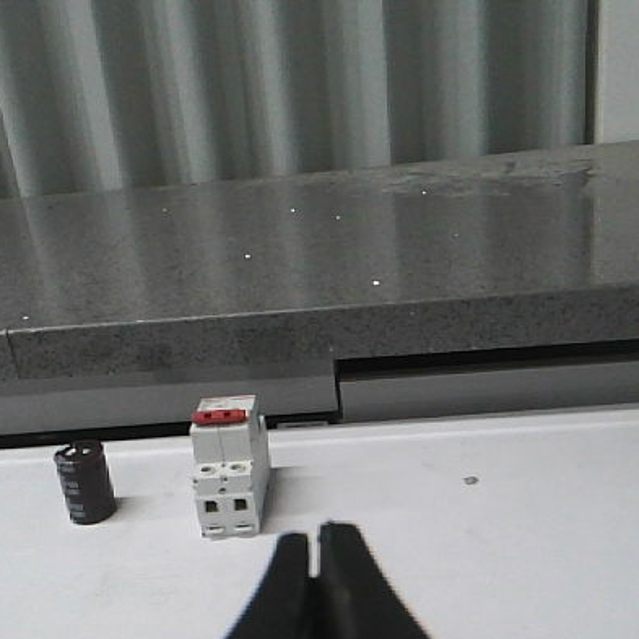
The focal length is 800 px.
> Would you mind estimating how wide the small black cylinder is (inches)? Round it.
1 inch
> How big is the small black cylinder along its longest side?
A: 3 inches
B: 2 inches
B
